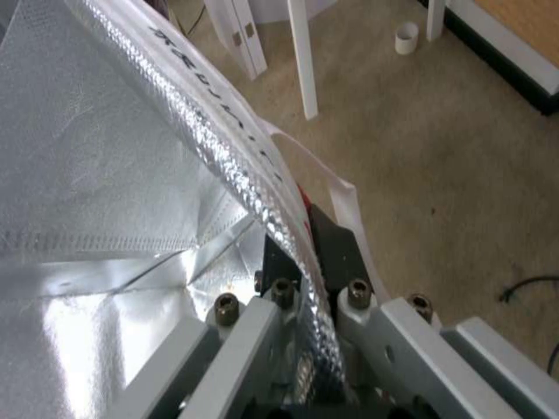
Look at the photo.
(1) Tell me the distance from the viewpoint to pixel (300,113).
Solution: 1156 mm.
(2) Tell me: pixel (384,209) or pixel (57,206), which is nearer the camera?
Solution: Pixel (57,206).
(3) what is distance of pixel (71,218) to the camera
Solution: 169 mm.
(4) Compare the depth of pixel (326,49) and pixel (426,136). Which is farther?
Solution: Pixel (326,49).
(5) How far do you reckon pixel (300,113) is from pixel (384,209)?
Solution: 467 mm.
